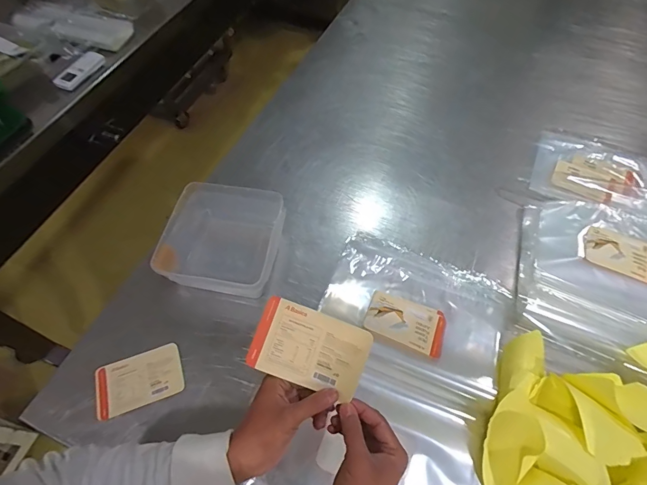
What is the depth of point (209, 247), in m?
0.661
